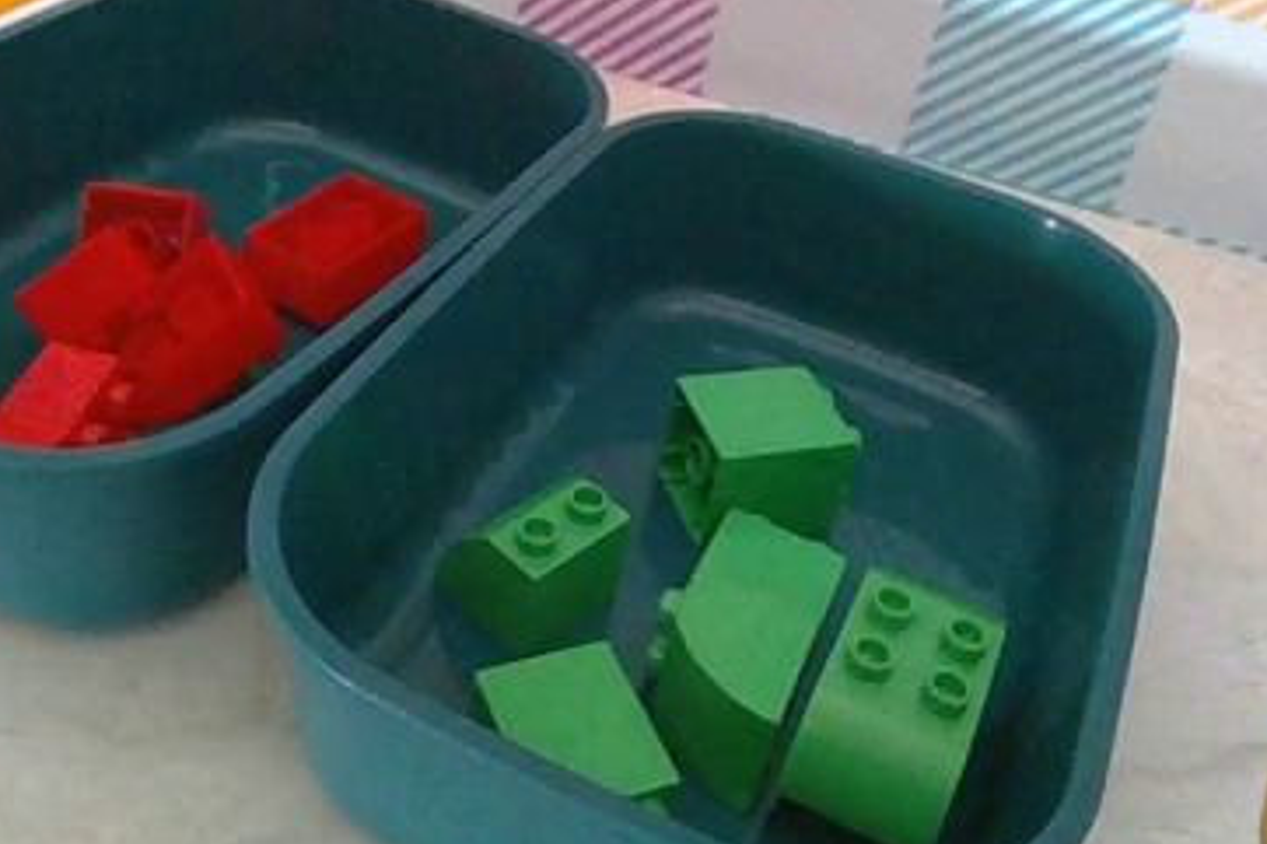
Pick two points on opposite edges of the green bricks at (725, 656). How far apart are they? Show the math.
Real size ≈ 2.9 cm
Opposite edges: (663, 634), (798, 683)
Size in the image = √((798 - 663)² + (683 - 634)²) = 144 px
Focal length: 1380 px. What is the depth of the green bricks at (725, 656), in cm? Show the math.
Distance from the camera = focal length · real size / size in the image = 1380 · 2.9 / 144 = 27.8 cm
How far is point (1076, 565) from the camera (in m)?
0.316
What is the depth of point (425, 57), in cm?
46.1
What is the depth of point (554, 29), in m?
0.601
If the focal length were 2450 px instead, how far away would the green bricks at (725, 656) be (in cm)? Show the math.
Distance from the camera = focal length · real size / size in the image = 2450 · 2.9 / 144 = 49.3 cm
